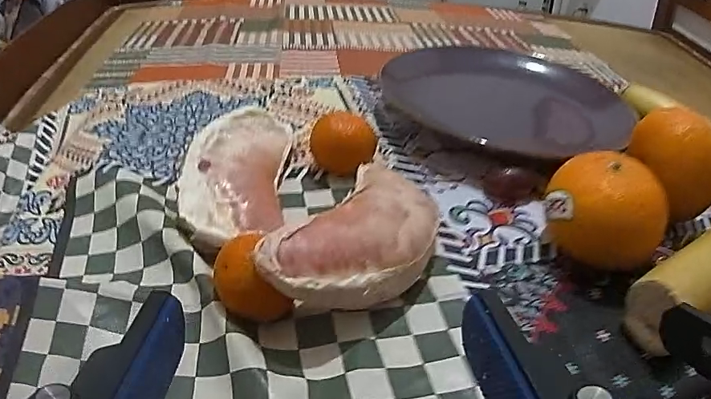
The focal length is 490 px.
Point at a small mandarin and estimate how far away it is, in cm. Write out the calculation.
Pixel: (249, 277)
Edge pixels: (228, 240), (264, 321)
Apparent size = √((264 - 228)² + (321 - 240)²) = 89 px
True size ≈ 3.4 cm
Depth = focal length × true size / apparent size = 490 × 3.4 / 89 = 18.7 cm
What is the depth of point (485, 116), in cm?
33.1
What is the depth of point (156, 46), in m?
1.000
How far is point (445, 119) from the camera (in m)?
0.320
